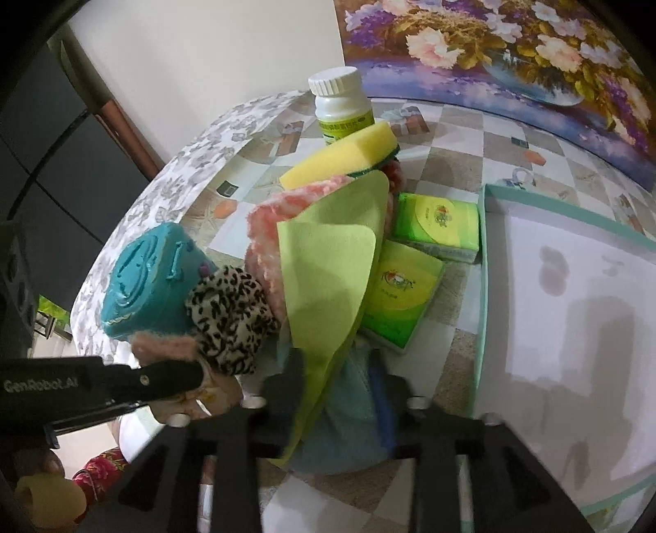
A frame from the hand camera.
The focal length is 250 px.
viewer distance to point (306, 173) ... 19 cm
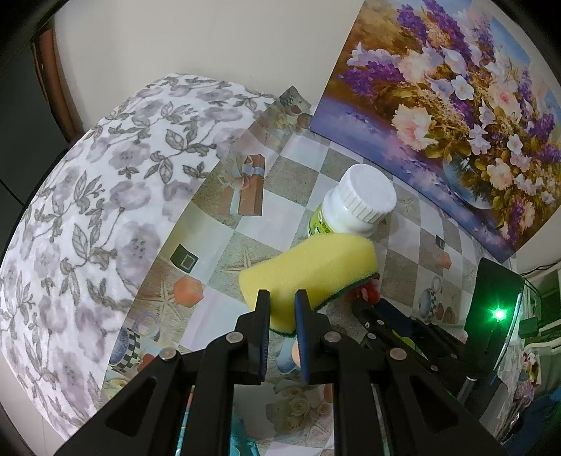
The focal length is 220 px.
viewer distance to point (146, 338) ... 16 cm
